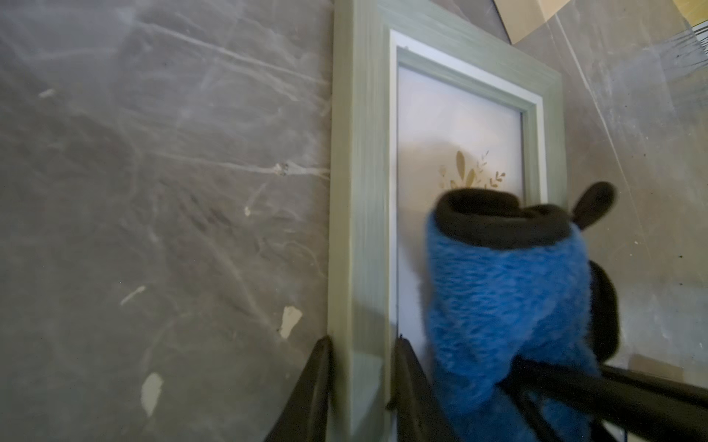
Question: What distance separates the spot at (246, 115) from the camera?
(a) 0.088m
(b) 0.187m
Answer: a

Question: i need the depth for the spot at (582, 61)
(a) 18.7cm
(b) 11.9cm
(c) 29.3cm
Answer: a

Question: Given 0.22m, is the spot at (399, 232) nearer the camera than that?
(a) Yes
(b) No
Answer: a

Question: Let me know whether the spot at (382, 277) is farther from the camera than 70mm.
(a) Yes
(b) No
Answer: a

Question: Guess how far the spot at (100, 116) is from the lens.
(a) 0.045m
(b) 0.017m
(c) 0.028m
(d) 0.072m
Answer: d

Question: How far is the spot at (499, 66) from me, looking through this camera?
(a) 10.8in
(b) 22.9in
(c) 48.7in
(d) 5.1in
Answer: d

